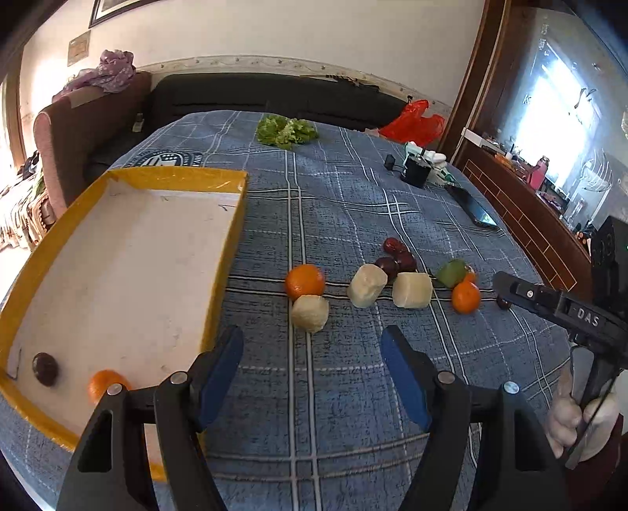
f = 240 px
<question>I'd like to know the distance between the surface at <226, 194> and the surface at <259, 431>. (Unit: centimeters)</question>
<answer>About 26.7 centimeters apart.</answer>
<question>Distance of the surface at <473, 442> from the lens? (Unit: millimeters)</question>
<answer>Looks like 133 millimeters.</answer>
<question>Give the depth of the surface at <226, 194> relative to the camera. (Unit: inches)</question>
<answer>The camera is 11.4 inches from the surface at <226, 194>.</answer>
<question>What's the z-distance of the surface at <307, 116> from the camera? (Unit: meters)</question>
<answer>Maybe 1.260 meters.</answer>
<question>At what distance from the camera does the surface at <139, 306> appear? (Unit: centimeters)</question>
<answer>That's 16.6 centimeters.</answer>
